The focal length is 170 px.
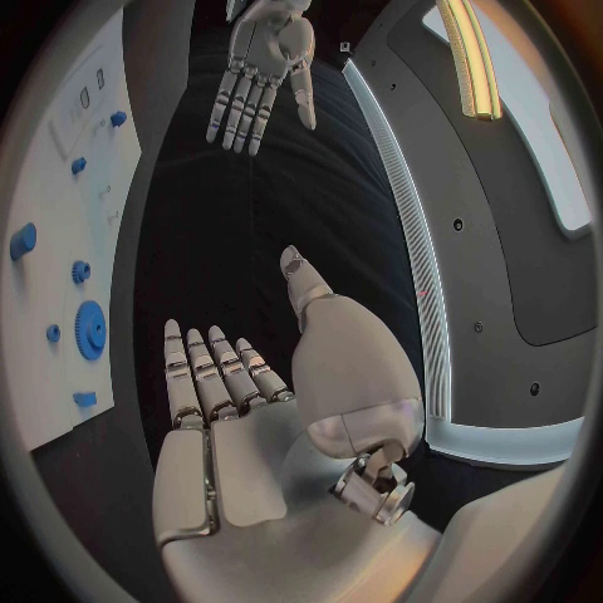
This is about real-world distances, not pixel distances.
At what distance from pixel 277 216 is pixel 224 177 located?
9.79 inches

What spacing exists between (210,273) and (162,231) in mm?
201

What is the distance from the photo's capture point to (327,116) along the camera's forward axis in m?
1.047

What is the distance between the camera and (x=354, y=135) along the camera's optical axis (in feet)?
3.832

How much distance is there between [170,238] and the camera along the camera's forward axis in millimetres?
432

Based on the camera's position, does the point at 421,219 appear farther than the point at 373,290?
Yes

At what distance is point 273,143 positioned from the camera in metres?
0.731

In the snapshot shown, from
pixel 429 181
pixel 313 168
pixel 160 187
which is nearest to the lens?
pixel 160 187

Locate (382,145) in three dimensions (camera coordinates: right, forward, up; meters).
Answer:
(0.859, 1.300, 1.247)

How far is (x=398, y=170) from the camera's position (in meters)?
1.202

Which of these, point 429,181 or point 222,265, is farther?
point 429,181

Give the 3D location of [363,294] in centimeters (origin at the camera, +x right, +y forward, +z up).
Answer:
(33.3, 80.6, 2.4)

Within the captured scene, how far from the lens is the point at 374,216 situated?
1.004 m

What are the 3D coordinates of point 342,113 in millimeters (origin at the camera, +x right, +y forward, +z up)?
(425, 1181, 1393)

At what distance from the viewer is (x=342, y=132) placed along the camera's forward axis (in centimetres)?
107.7

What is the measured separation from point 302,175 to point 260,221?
35.2cm

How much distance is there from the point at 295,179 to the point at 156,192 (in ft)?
1.964

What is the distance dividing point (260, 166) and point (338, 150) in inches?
26.19

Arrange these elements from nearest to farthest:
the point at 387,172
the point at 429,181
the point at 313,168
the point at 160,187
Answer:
the point at 160,187 < the point at 313,168 < the point at 429,181 < the point at 387,172

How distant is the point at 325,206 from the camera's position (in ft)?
2.605

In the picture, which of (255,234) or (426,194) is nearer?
(255,234)

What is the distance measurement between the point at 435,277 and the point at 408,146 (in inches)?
39.18

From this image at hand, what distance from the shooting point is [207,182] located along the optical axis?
0.529 m
